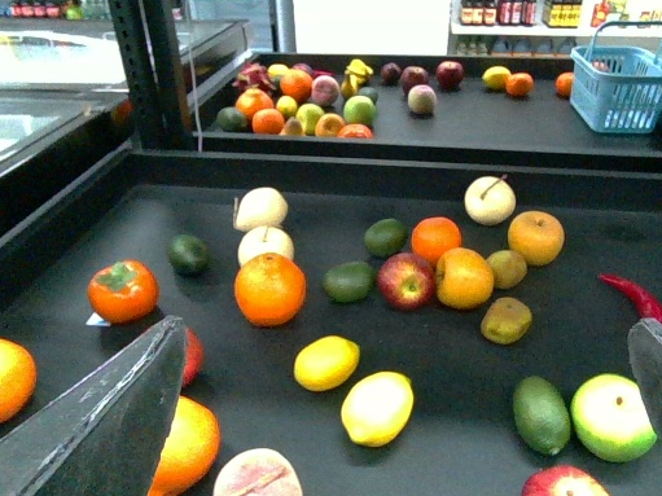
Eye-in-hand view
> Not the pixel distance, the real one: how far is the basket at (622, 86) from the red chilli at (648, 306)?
Estimated: 32.0 inches.
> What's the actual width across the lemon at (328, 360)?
That'd be about 3.0 inches.
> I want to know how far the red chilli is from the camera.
Somewhere near 28.0 inches.
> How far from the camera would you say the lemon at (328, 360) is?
Looks like 23.7 inches.
